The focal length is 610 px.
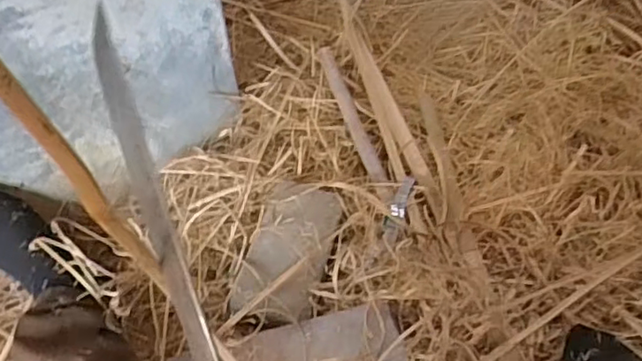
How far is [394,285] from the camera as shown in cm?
70.0

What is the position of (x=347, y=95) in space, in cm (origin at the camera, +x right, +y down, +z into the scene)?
(4.2, -13.7, 97.2)

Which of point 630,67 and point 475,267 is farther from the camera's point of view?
point 630,67

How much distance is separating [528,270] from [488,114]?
0.833 feet

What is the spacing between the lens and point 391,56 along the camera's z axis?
3.501ft

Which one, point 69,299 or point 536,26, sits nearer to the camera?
point 69,299

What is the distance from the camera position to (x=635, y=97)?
815mm

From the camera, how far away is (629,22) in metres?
0.885

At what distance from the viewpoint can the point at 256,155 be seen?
904 millimetres

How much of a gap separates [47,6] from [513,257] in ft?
2.088

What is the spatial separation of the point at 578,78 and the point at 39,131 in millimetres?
740

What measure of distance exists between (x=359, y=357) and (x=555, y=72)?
49.0cm

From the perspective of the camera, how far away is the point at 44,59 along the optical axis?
2.370 feet

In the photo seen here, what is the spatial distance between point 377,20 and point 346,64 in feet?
0.758

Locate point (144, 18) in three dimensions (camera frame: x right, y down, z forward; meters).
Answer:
(-0.223, -0.205, 0.766)

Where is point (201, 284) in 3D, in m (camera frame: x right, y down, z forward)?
(-0.162, 0.141, 0.819)

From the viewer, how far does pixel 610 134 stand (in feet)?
2.582

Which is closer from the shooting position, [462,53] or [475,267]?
[475,267]

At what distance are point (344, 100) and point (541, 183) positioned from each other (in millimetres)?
336

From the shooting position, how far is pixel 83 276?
29.56 inches

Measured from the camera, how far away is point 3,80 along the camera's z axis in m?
0.238

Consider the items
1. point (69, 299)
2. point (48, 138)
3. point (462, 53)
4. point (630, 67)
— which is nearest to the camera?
point (48, 138)

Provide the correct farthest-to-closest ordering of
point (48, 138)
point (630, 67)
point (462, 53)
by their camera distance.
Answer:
point (462, 53), point (630, 67), point (48, 138)
